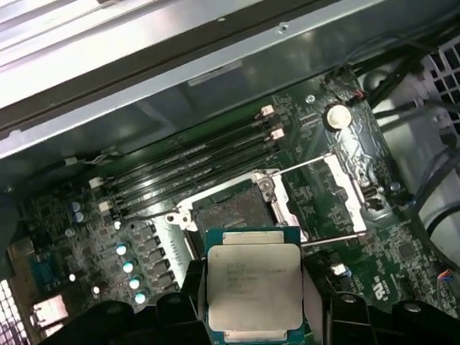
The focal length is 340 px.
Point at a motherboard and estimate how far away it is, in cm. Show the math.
Pixel: (299, 157)
Opposite edges: (33, 197), (407, 194)
Size in the image = √((407 - 33)² + (197 - 194)²) = 374 px
Real size ≈ 31.2 cm
Depth = focal length · real size / size in the image = 340 · 31.2 / 374 = 28.4 cm
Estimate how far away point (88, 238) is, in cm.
27.5
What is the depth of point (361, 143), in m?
0.280
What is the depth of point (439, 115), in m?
0.291
